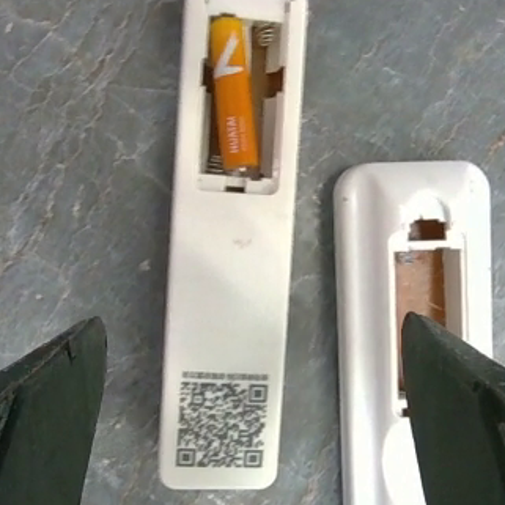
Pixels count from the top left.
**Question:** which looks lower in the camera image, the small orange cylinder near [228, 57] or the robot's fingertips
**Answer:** The robot's fingertips

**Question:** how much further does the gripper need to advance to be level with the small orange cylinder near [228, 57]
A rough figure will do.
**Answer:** Approximately 3 in

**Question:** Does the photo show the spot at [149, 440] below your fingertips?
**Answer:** Yes

